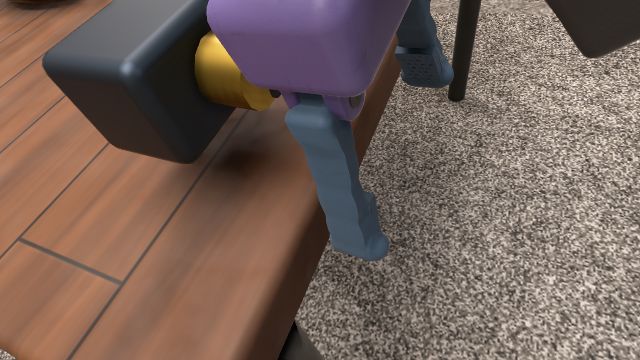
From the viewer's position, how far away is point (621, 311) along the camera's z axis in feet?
2.705

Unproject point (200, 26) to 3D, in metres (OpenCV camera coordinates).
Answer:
(-0.054, -0.069, 0.162)

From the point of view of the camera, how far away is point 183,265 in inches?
7.47

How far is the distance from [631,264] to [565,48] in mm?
897

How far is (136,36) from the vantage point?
0.149 m

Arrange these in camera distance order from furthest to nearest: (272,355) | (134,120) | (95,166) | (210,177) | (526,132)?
(526,132) → (95,166) → (210,177) → (272,355) → (134,120)

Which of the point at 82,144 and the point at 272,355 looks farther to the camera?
the point at 82,144

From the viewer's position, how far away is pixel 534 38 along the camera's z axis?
1462 mm

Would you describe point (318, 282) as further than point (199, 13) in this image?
Yes

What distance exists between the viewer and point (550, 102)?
1.241 meters

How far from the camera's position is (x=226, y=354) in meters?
0.158

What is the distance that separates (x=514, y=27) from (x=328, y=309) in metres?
1.395

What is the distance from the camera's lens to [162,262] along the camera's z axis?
0.193 meters

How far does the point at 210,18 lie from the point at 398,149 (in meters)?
1.170

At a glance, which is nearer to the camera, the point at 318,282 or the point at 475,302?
the point at 475,302

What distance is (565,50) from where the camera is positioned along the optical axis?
4.548 feet

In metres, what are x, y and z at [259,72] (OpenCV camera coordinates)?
(-0.019, -0.034, 0.113)

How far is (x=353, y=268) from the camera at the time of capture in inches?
39.39

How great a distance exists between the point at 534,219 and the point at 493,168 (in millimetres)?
198

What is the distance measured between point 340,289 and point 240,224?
2.701 feet

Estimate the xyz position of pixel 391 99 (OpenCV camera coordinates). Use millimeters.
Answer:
(275, -309, 1390)

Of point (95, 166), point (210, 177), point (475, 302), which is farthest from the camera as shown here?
point (475, 302)

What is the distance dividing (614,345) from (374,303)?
52.3cm
